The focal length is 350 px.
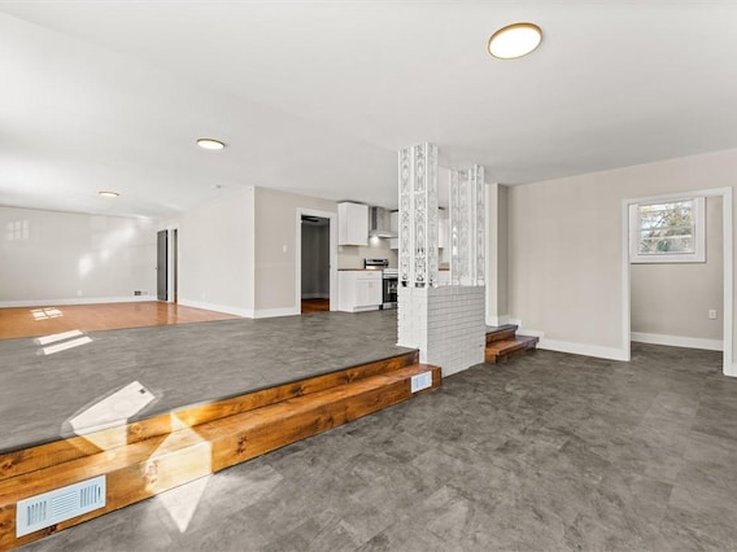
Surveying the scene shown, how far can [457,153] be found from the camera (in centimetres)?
381

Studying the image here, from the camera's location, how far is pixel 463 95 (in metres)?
2.57

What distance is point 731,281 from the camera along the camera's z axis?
11.3 ft

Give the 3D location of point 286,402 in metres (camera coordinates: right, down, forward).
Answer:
(-0.56, 0.88, 2.46)

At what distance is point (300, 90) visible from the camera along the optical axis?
100 inches

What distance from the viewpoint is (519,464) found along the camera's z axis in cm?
194

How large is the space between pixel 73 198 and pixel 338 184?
5.39 meters

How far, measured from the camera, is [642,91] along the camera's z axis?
240cm

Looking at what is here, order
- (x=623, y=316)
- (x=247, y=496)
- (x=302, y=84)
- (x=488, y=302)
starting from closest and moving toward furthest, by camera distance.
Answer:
(x=247, y=496) < (x=302, y=84) < (x=623, y=316) < (x=488, y=302)

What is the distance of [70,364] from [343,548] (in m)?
2.90

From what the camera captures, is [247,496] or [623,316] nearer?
[247,496]

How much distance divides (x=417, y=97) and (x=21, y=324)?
6.48 meters

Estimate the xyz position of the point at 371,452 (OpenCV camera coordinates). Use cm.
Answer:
(3, 106, 210)

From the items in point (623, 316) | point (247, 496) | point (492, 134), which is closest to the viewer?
point (247, 496)

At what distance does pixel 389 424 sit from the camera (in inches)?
98.7

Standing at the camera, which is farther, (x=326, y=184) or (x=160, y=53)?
(x=326, y=184)

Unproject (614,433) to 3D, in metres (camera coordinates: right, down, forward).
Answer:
(1.68, 1.07, 2.29)

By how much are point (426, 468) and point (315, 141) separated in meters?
3.21

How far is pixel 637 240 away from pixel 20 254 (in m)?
12.3

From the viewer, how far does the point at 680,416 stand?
252 centimetres

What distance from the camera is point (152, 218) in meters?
9.63

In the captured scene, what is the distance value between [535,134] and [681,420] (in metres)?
2.64

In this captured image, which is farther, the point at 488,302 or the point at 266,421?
the point at 488,302
